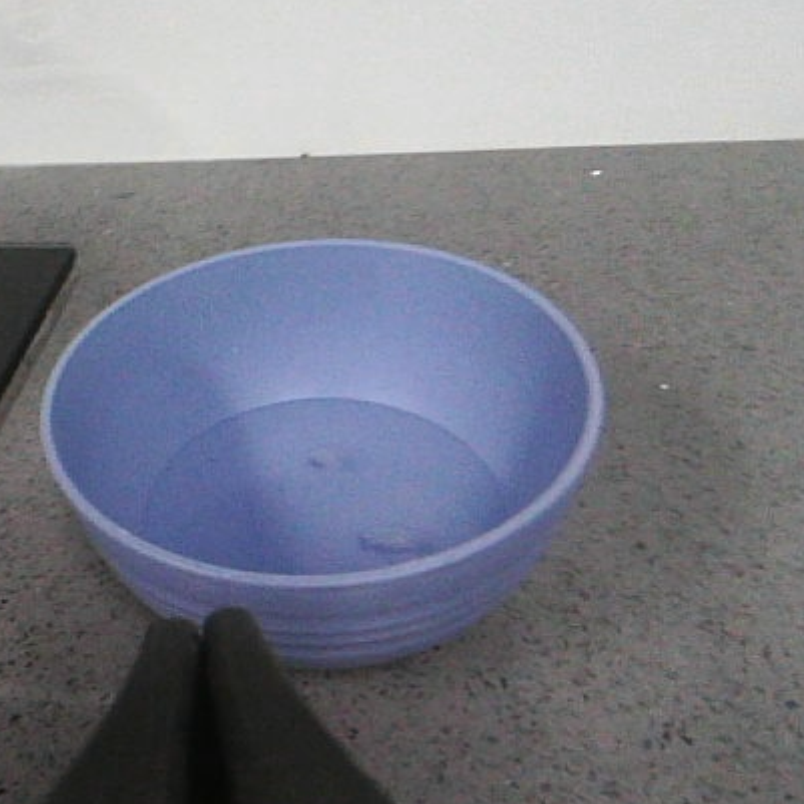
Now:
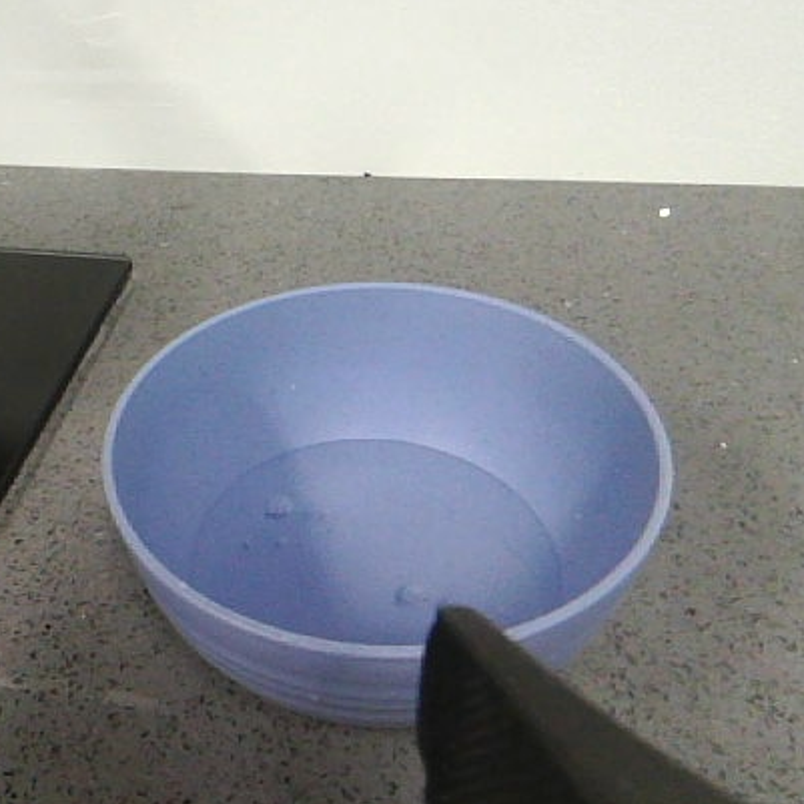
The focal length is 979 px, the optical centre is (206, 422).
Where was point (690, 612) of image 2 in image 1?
[639, 546]
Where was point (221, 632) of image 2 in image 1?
[167, 575]
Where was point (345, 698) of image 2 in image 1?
[295, 634]
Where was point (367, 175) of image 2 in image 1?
[305, 155]
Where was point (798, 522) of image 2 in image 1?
[740, 454]
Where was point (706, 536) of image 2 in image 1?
[649, 471]
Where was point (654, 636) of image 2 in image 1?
[605, 571]
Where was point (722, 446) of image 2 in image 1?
[662, 387]
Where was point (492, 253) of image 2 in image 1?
[431, 221]
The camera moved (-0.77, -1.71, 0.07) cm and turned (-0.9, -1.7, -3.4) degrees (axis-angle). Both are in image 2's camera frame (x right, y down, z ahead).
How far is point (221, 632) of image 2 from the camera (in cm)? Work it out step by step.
In image 1: (167, 575)
Lens distortion: small
With the camera's turn undone = (167, 575) rotated by (0.9, 1.7, 3.4) degrees = (188, 557)
Parallax in y = 557 − 632 = -75 px
Pixels from centre = 557 − 422 = 135 px
Depth = (focal length × move down − pixels from centre × move ahead) / parallax = (979 × (-1.71) − 135 × 0.07) / (-75) = (-1674.09 − 9.45) / (-75) = -1683.54 / (-75) = 22.4 cm
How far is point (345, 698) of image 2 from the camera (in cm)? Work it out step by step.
In image 1: (295, 634)
Lens distortion: small
With the camera's turn undone = (295, 634) rotated by (0.9, 1.7, 3.4) degrees = (312, 624)
Parallax in y = 624 − 698 = -74 px
Pixels from centre = 624 − 422 = 202 px
Depth = (focal length × move down − pixels from centre × move ahead) / parallax = (979 × (-1.71) − 202 × 0.07) / (-74) = (-1674.09 − 14.14) / (-74) = -1688.23 / (-74) = 22.8 cm
